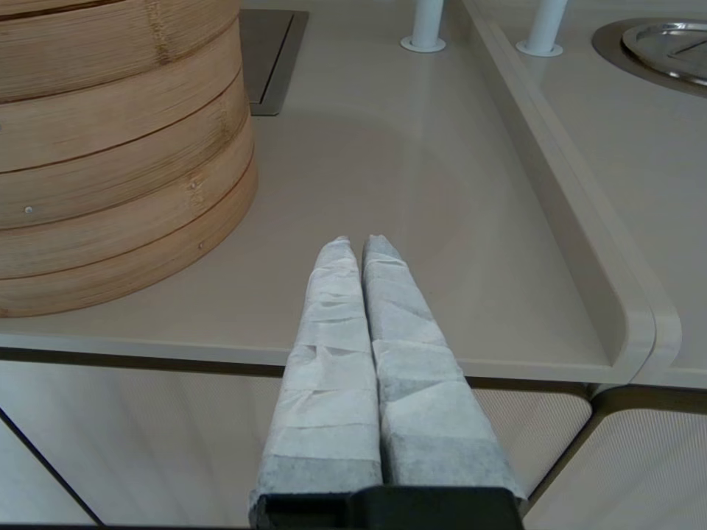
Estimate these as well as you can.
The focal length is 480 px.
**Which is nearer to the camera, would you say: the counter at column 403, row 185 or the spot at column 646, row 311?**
The spot at column 646, row 311.

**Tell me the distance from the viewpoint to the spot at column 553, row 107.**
474 millimetres.

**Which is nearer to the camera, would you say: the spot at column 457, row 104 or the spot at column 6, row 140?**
The spot at column 6, row 140.

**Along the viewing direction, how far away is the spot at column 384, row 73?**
518 millimetres.

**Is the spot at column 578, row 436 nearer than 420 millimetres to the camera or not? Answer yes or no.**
Yes.

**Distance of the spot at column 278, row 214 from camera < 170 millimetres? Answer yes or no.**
No.

